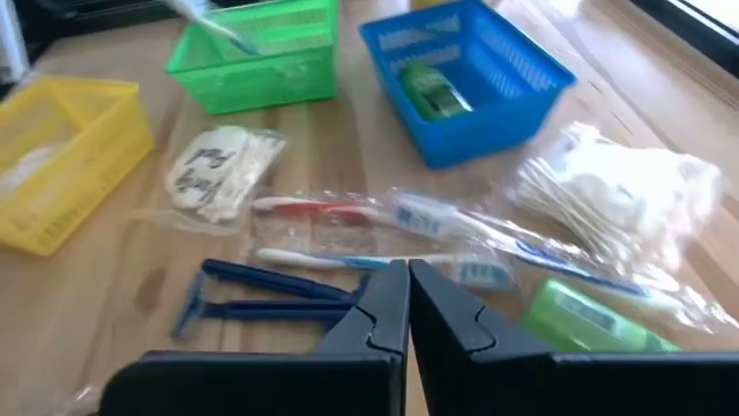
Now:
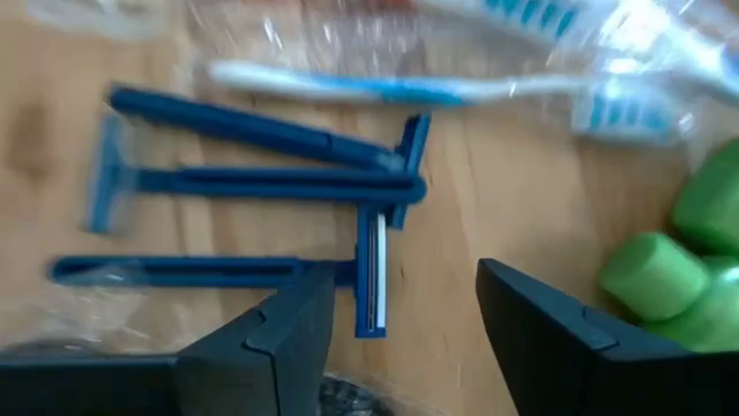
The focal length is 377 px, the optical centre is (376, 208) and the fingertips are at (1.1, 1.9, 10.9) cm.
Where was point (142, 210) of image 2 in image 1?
[203, 326]
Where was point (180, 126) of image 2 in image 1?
[234, 281]
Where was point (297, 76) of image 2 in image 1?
[303, 255]
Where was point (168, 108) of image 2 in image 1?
[231, 270]
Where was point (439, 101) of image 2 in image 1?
[378, 267]
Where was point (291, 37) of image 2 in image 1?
[303, 236]
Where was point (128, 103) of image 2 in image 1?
[210, 267]
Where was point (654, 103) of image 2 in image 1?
[493, 265]
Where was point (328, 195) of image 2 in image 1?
[310, 314]
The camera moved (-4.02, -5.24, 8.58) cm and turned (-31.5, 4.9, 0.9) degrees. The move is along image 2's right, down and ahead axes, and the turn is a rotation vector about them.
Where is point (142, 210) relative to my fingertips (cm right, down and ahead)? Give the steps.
In image 1: (203, 326)
Lens distortion: small
With the camera's turn undone = (203, 326) rotated by (31.5, -4.9, -0.9) degrees = (166, 117)
Parallax in y = 117 − 210 = -93 px
Pixels from centre = 117 − 208 = -91 px
Depth = (focal length × move down − pixels from centre × move ahead) / parallax = (377 × (-5.24) − (-91) × 8.58) / (-93) = (-1975.48 − (-780.78)) / (-93) = -1194.7 / (-93) = 12.8 cm
Right of the camera = (x − centre x) × depth / focal length = (142 − 376) × 12.8 / 377 = -7.9 cm
Down from the camera = (y − centre y) × depth / focal length = (210 − 208) × 12.8 / 377 = 0.1 cm
Offset = (right, down, depth) − fingertips = (-7.9, 0.1, 12.8) − (1.1, 1.9, 10.9) = (-9.0, -1.8, 1.9) cm
Between the fingers? no
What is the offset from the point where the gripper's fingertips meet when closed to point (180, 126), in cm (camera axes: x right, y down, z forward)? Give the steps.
In image 1: (234, 281)
Lens distortion: small
With the camera's turn undone = (234, 281) rotated by (31.5, -4.9, -0.9) degrees = (187, 68)
Parallax in y = 68 − 126 = -58 px
Pixels from centre = 68 − 208 = -140 px
Depth = (focal length × move down − pixels from centre × move ahead) / parallax = (377 × (-5.24) − (-140) × 8.58) / (-58) = (-1975.48 − (-1201.2)) / (-58) = -774.28 / (-58) = 13.3 cm
Right of the camera = (x − centre x) × depth / focal length = (180 − 376) × 13.3 / 377 = -6.9 cm
Down from the camera = (y − centre y) × depth / focal length = (126 − 208) × 13.3 / 377 = -2.9 cm
Offset = (right, down, depth) − fingertips = (-6.9, -2.9, 13.3) − (1.1, 1.9, 10.9) = (-8.0, -4.8, 2.4) cm
Between the fingers? no
